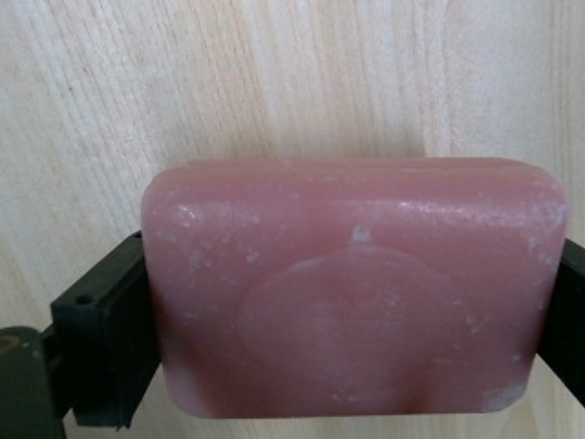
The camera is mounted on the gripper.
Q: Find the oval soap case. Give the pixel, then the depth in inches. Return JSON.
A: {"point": null, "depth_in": null}
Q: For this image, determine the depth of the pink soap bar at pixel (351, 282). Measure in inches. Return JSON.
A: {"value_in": 2.8}
